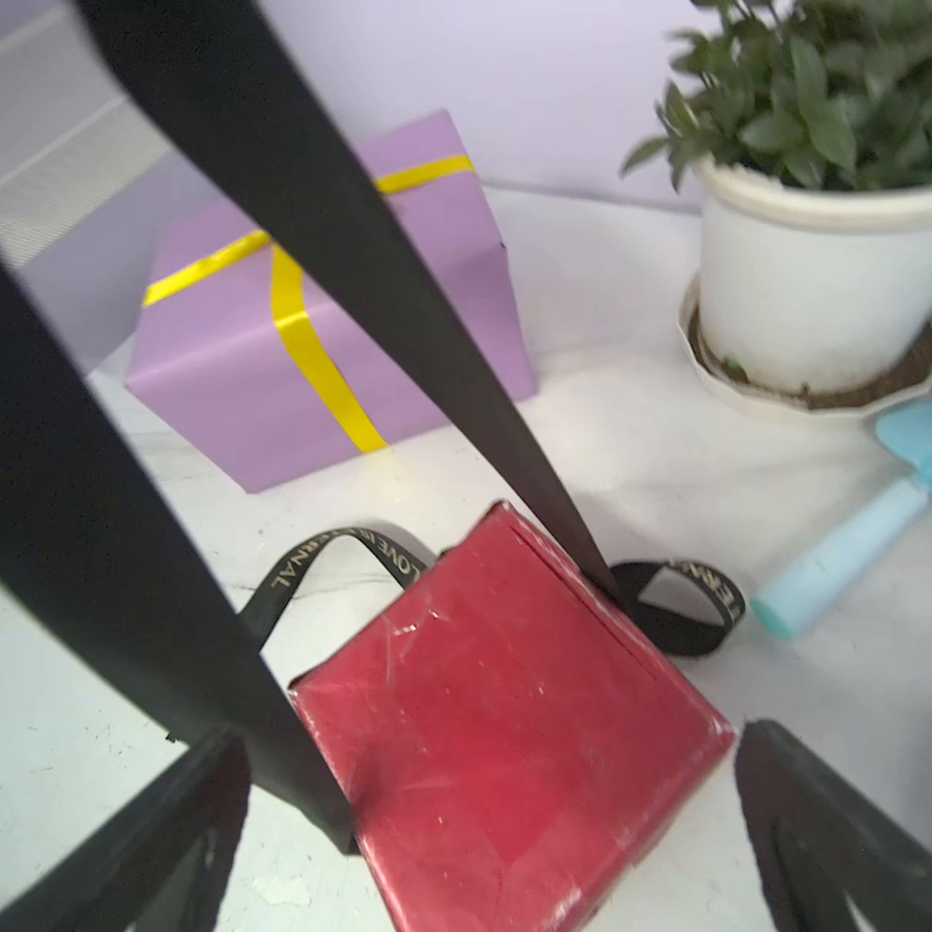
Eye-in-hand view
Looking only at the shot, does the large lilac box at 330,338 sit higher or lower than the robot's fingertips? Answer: Higher.
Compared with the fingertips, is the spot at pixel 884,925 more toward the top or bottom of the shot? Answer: Bottom.
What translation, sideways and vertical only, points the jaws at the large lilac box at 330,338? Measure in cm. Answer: 9.4cm to the left, 0.7cm up.
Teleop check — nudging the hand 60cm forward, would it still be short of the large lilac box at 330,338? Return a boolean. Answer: False
